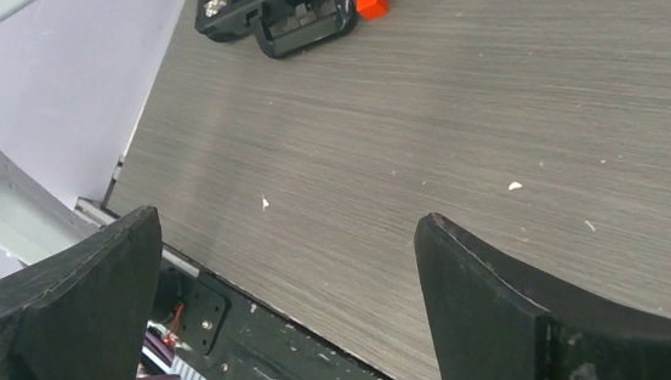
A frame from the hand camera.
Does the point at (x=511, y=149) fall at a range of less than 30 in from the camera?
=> yep
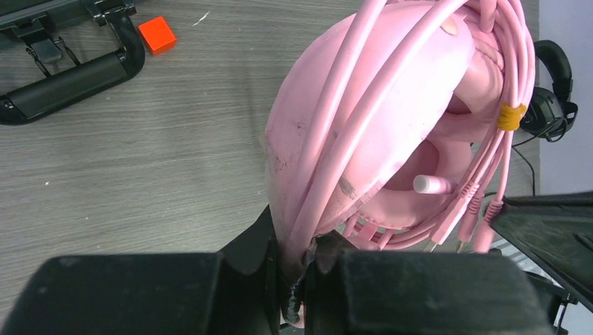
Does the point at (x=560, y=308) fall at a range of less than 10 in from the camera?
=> nope
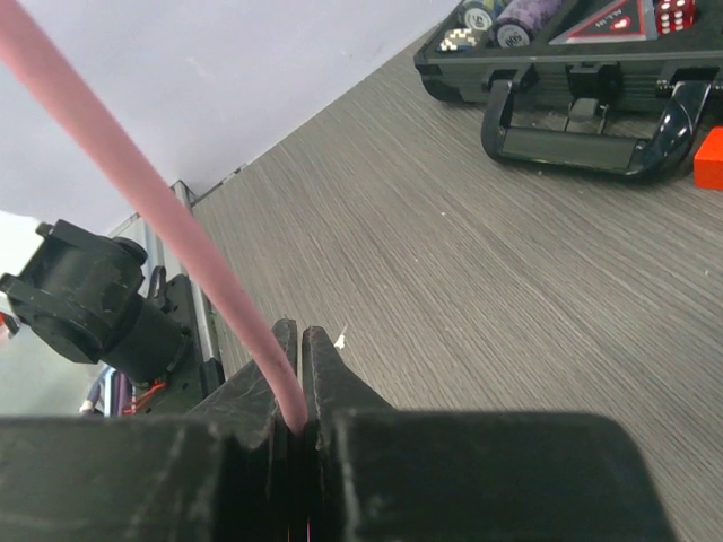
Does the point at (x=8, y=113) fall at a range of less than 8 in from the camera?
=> nope
